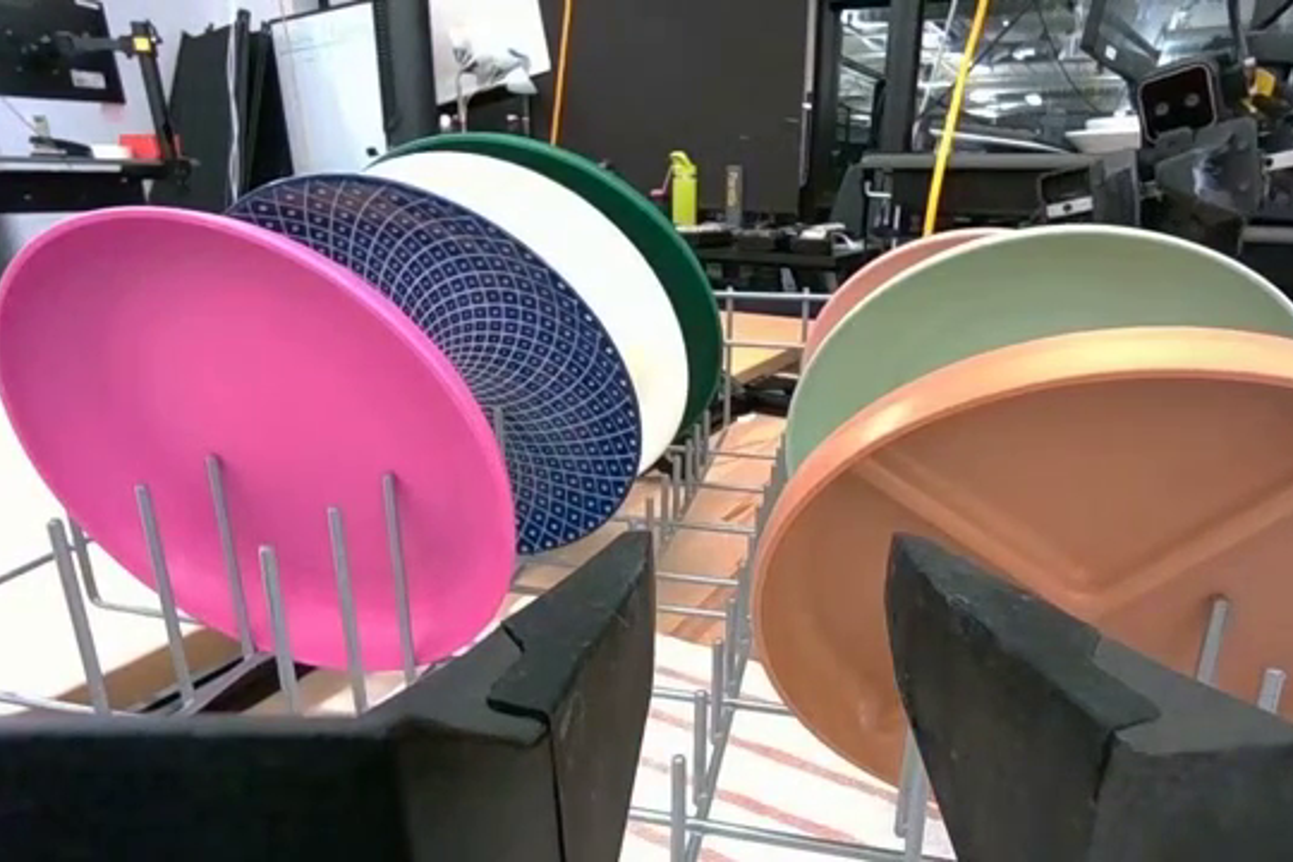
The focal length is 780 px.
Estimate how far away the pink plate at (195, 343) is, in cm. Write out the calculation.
Real span ≈ 19.4 cm
Edge pixels: (13, 266), (498, 600)
Apparent span = √((498 - 13)² + (600 - 266)²) = 589 px
Distance from the camera = focal length × real span / apparent span = 780 × 19.4 / 589 = 25.7 cm
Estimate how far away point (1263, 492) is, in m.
0.18
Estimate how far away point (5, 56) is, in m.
2.55
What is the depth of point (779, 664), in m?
0.24
